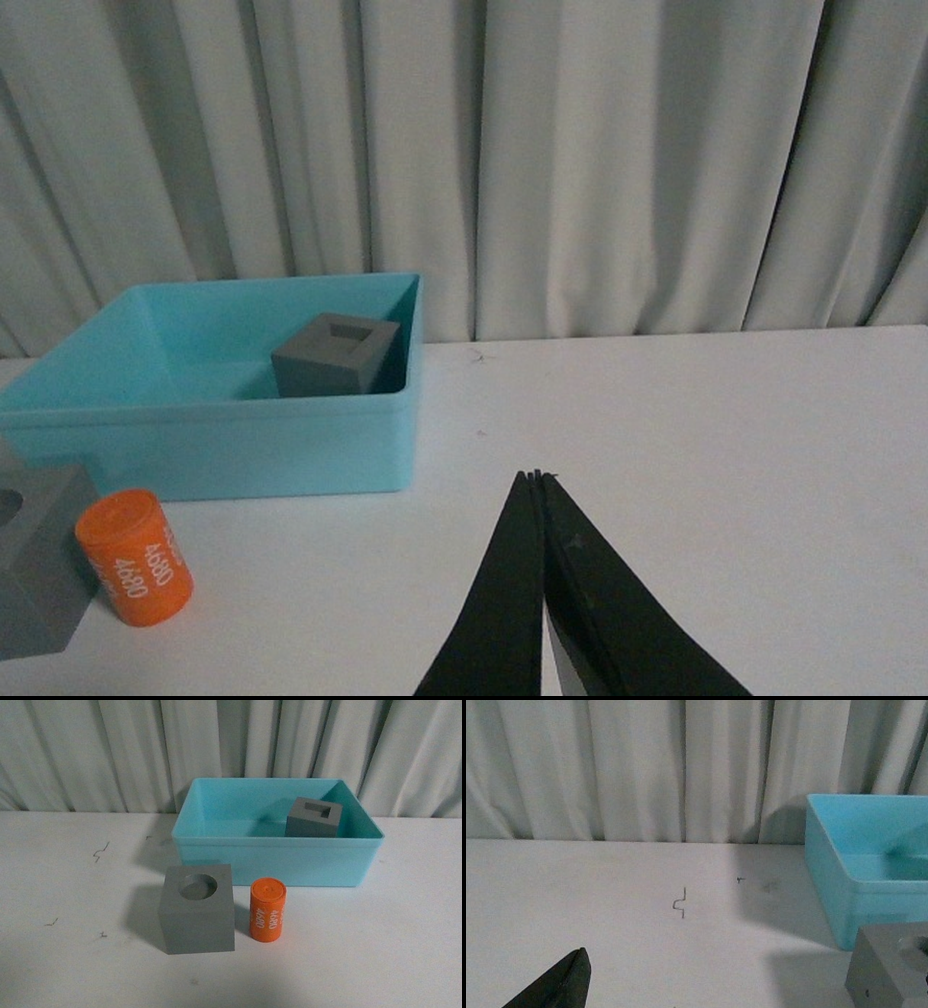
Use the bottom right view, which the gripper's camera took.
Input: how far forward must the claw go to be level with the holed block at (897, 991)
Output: The holed block at (897, 991): 0.154 m.
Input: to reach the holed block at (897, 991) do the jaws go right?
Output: Yep.
